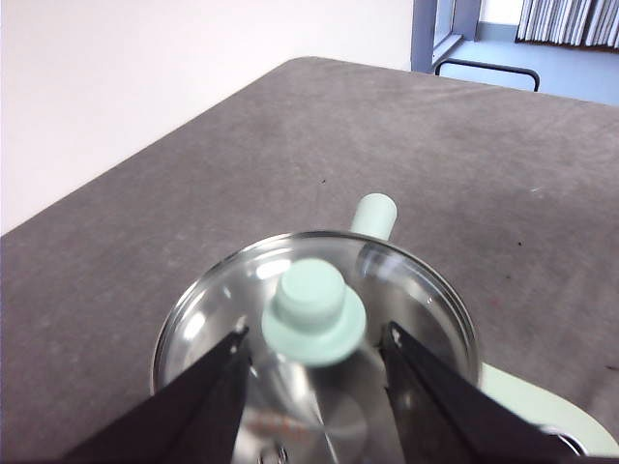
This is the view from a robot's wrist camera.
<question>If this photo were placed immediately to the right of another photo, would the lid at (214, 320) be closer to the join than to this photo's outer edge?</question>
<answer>yes</answer>
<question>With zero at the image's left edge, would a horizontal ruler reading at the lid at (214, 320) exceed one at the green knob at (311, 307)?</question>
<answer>no</answer>
